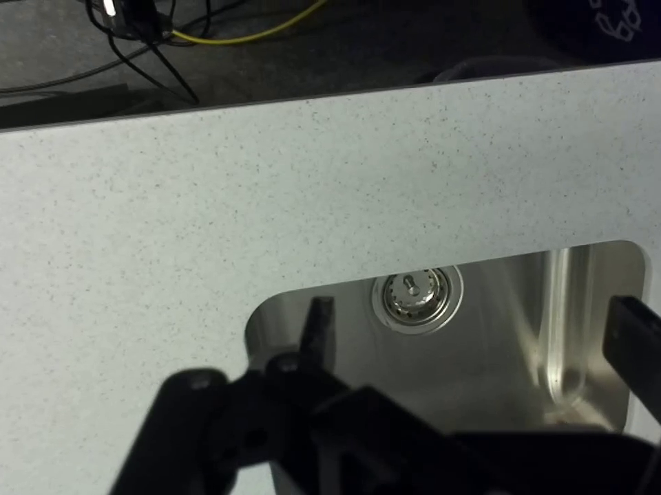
Prompt: Check whether the distance from the camera to the spot at pixel 423,296 exceeds 1 metre. (yes/no)
Response: No.

Prompt: Compute the depth of the steel sink at pixel 368,358 in camera coordinates. Report lengths in m.
Response: About 0.650 metres.

Prompt: What's the depth of the spot at pixel 44,95 in this frame in m?
Response: About 1.218 metres.

